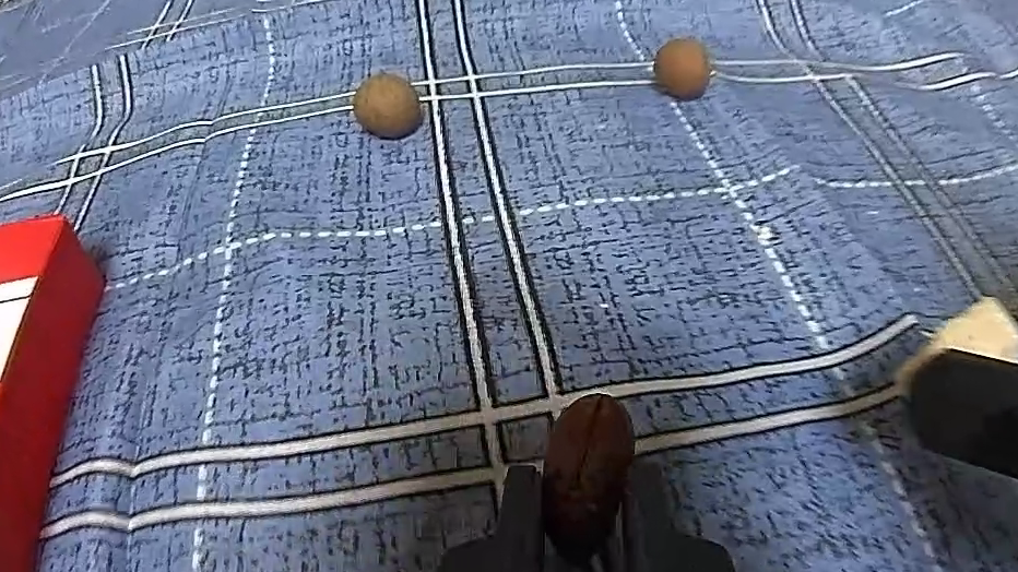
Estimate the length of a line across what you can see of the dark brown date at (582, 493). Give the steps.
Physical size ≈ 3.2 cm
Edge pixels: (571, 558), (601, 393)
Apparent size = √((601 − 571)² + (558 − 393)²) = 168 px
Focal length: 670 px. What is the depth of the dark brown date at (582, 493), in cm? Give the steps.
Depth = focal length × physical size / apparent size = 670 × 3.2 / 168 = 12.8 cm
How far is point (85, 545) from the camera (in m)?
0.121
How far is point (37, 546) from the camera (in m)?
0.119
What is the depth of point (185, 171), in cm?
21.1
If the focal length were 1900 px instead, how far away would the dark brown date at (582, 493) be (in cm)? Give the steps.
Depth = focal length × physical size / apparent size = 1900 × 3.2 / 168 = 36.2 cm
